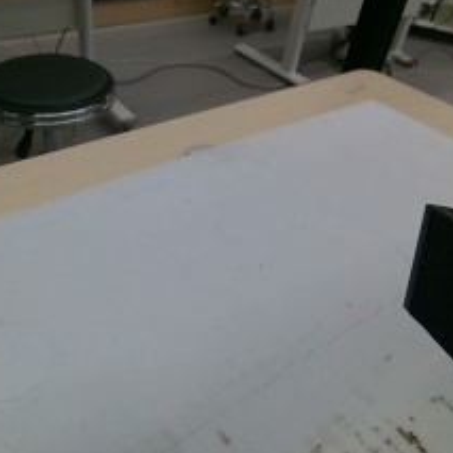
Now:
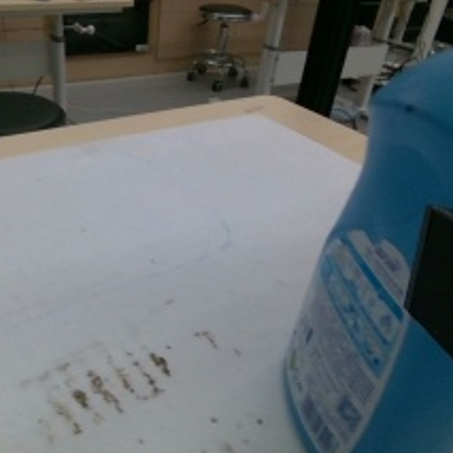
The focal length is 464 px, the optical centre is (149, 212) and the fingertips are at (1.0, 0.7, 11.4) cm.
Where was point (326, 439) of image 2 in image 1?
out of view
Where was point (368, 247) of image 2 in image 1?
out of view
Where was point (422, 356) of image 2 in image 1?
out of view
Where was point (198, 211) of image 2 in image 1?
[367, 236]
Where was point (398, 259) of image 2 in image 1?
out of view
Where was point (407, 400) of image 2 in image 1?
out of view
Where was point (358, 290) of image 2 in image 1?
out of view
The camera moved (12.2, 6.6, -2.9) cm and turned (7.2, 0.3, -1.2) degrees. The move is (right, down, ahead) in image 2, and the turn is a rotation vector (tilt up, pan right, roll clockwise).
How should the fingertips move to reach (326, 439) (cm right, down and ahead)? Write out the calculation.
Match in image 1: out of view, so can't triangulate
Depth: about 19.1 cm
Right of the camera = (x - centre x) * depth / focal length = (326 - 149) * 19.1 / 464 = 7.3 cm
Down from the camera = (y - centre y) * depth / focal length = (439 - 212) * 19.1 / 464 = 9.3 cm
Offset = (right, down, depth) - fingertips = (7.3, 9.3, 19.1) - (1.0, 0.7, 11.4) = (6.3, 8.6, 7.7) cm
Between the fingers? no
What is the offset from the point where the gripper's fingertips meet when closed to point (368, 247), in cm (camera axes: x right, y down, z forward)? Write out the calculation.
Match in image 1: out of view, so can't triangulate
Depth: about 16.2 cm
Right of the camera = (x - centre x) * depth / focal length = (368 - 149) * 16.2 / 464 = 7.6 cm
Down from the camera = (y - centre y) * depth / focal length = (247 - 212) * 16.2 / 464 = 1.2 cm
Offset = (right, down, depth) - fingertips = (7.6, 1.2, 16.2) - (1.0, 0.7, 11.4) = (6.6, 0.5, 4.8) cm
Between the fingers? no
